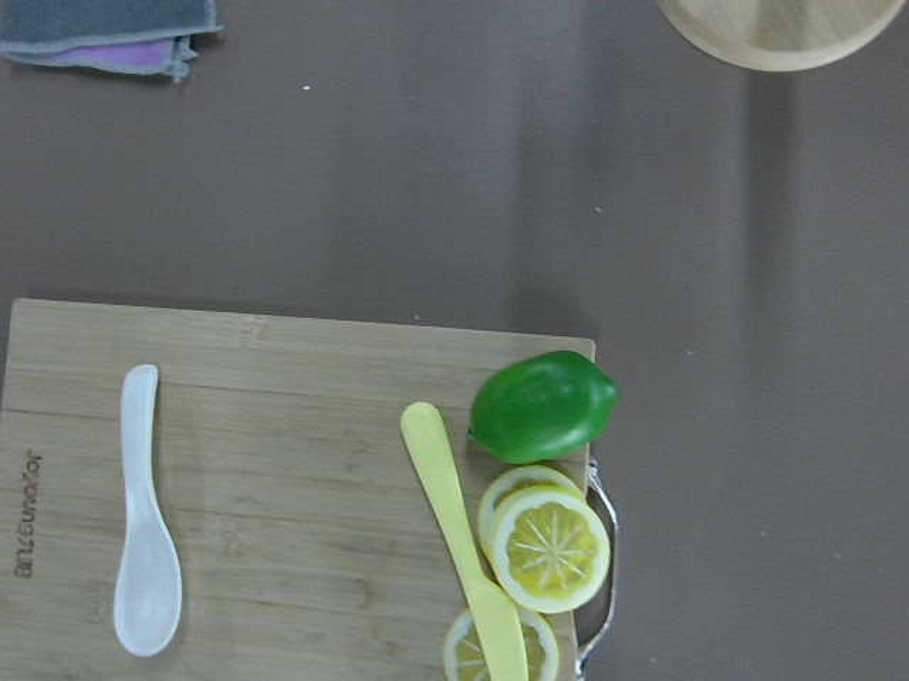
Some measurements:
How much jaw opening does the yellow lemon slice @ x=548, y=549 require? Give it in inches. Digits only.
2.3

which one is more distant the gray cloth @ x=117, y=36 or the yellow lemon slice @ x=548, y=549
gray cloth

